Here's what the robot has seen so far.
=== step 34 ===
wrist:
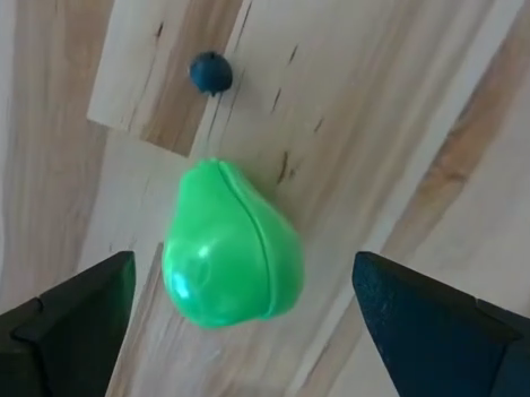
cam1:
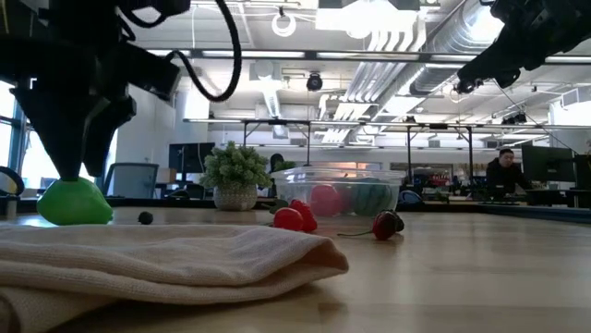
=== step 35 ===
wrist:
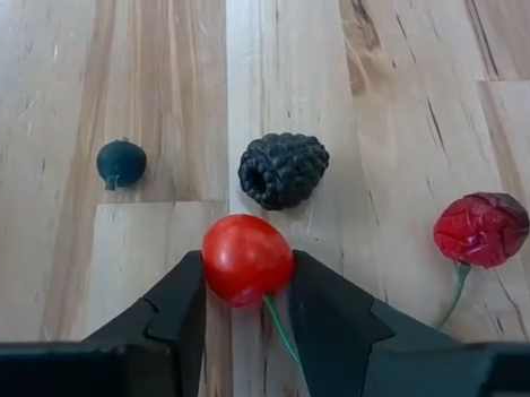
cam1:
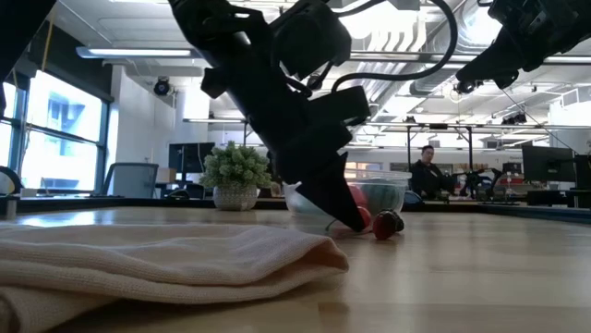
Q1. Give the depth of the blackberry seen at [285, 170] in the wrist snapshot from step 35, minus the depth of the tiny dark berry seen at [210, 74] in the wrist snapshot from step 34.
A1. -26 mm.

